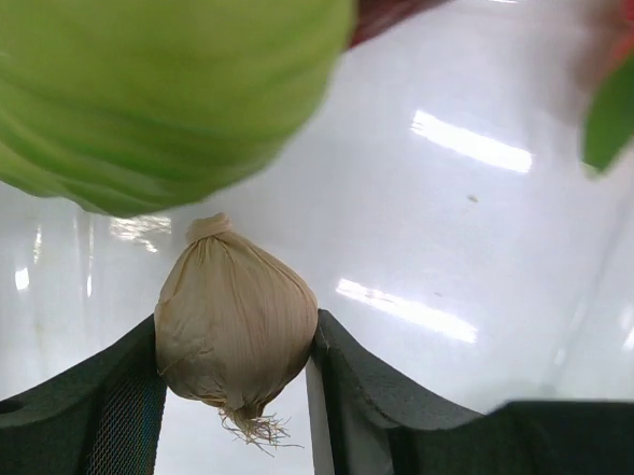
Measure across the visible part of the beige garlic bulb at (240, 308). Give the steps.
Physical size ≈ 4.3 cm
Edges: (205, 402), (263, 250)
Size in the image = √((263 − 205)² + (402 − 250)²) = 163 px
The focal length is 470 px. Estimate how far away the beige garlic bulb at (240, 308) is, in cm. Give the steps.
Depth = focal length × physical size ÷ size in the image = 470 × 4.3 ÷ 163 = 12.4 cm
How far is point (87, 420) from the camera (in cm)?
7.2
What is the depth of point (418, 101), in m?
0.15
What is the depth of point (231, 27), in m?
0.07
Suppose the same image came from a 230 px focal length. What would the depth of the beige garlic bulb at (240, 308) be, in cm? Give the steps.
Depth = focal length × physical size ÷ size in the image = 230 × 4.3 ÷ 163 = 6.1 cm
